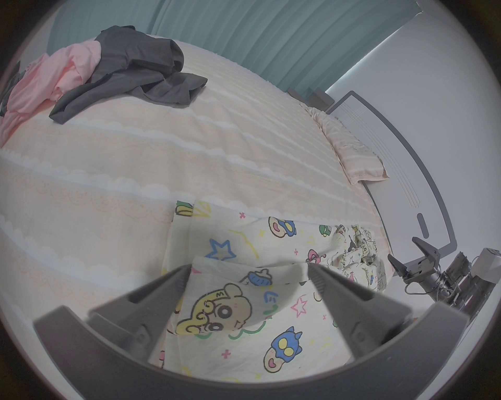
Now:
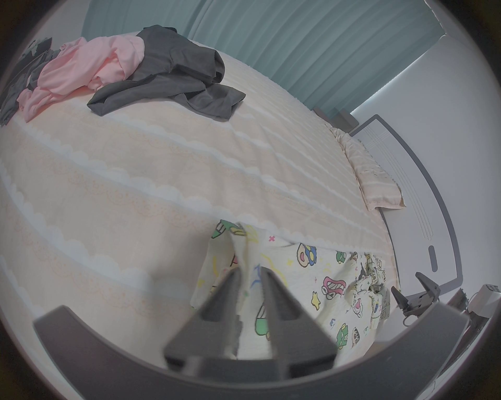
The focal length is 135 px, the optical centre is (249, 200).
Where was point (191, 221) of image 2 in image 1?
[149, 210]
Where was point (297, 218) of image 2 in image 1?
[271, 195]
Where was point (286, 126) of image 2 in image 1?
[255, 107]
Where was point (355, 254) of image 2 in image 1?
[341, 227]
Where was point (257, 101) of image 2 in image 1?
[222, 86]
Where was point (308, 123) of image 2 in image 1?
[281, 104]
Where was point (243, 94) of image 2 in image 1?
[205, 79]
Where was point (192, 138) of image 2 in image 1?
[149, 128]
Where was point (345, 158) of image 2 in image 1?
[323, 136]
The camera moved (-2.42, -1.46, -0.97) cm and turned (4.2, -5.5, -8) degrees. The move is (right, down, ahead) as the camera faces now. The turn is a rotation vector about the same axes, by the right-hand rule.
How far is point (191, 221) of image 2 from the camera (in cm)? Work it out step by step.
Match in image 1: (149, 210)
Lens distortion: too large to triangulate
Estimated depth ≈ 11.8 cm
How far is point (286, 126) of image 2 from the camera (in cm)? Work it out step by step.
Match in image 1: (255, 107)
Lens distortion: too large to triangulate
Estimated depth ≈ 36.6 cm
